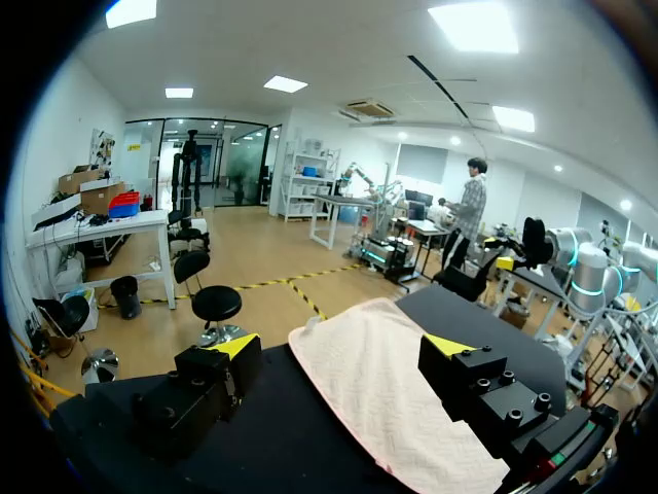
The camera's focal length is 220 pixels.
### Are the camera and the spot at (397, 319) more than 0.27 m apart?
yes

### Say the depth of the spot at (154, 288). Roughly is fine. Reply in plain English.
The scene depth at the spot at (154, 288) is 1.3 m.

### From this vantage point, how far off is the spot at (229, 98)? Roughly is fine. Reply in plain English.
The spot at (229, 98) is at a depth of 2.6 m.

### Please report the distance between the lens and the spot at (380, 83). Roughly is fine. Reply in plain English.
The spot at (380, 83) has a depth from the camera of 2.0 m.

